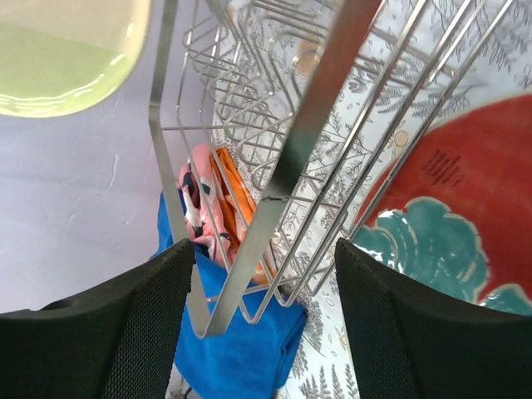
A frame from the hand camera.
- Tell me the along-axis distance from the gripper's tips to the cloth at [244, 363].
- 9 mm.
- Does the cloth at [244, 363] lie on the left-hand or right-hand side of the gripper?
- Left.
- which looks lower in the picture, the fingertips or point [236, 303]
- Point [236, 303].
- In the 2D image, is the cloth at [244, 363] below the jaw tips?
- Yes.
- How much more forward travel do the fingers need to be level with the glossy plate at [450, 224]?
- 20 mm.
